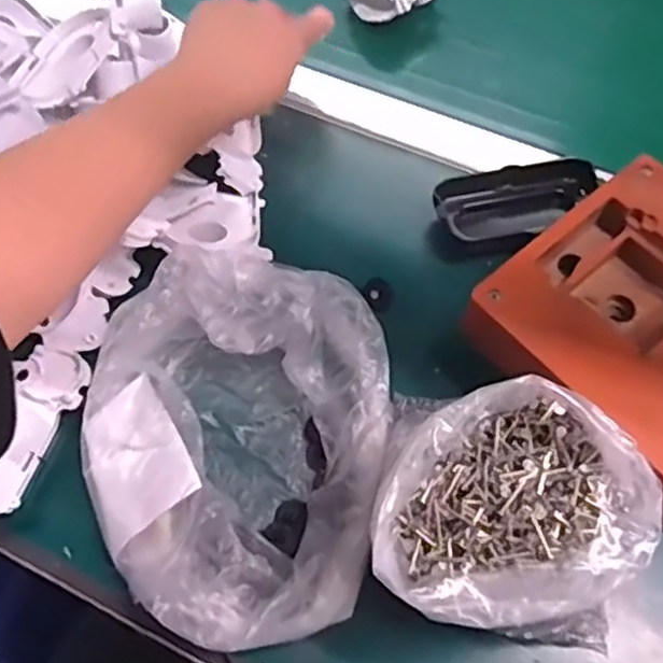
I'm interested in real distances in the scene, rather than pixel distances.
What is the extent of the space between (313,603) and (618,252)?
0.853ft

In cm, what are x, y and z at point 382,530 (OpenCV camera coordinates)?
(2.2, 8.3, 30.8)

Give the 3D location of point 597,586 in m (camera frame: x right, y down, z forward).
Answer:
(0.110, 0.105, 0.304)

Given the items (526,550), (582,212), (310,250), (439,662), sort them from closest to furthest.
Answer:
(526,550) → (439,662) → (582,212) → (310,250)

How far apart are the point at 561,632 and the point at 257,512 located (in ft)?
0.54

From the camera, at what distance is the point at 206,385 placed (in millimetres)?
433

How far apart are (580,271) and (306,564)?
216 mm

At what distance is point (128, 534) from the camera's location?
372 mm

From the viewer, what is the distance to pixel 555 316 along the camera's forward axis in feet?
1.25

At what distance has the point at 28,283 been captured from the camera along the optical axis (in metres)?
0.31

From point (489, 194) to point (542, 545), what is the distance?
0.835ft

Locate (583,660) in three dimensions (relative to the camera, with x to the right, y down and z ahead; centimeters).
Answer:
(12.6, 16.3, 36.9)

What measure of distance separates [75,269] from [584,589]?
0.27m

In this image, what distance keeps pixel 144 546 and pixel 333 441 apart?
109 mm

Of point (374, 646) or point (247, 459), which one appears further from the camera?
point (247, 459)

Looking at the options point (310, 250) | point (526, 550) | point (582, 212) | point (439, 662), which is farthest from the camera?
point (310, 250)

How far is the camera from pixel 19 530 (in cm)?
39.5

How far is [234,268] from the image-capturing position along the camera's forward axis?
1.275 feet

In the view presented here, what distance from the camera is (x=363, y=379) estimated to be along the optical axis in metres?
0.39

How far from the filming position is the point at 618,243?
16.09 inches

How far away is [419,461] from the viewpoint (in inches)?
12.45

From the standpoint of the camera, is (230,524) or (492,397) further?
(230,524)
